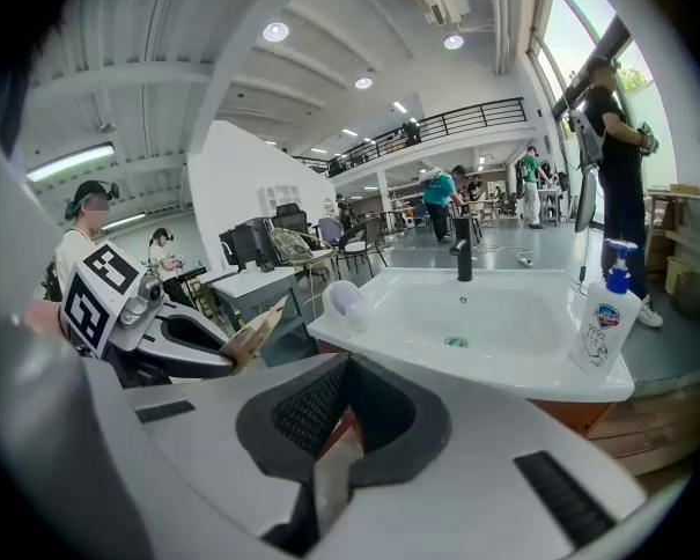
<question>What is the distance between the surface at (494,257) and the surface at (243,206), measured point to point?</question>
<answer>4.2m.</answer>
<question>If I'm looking through this camera, how far away is the surface at (243,206)?</question>
<answer>3.0m.</answer>
<question>How far is the surface at (252,274) from where the picture was taken?</question>
<answer>1.2m.</answer>
<question>Estimate the distance between the camera and the surface at (398,281).</question>
<answer>0.6m.</answer>
<question>quick q: the surface at (494,257) under 0.8m from the cam? Write 1 for yes and 0 for no.</question>
<answer>0</answer>
<question>how far the surface at (223,186) from the surface at (398,281)</question>
<answer>3.5m.</answer>
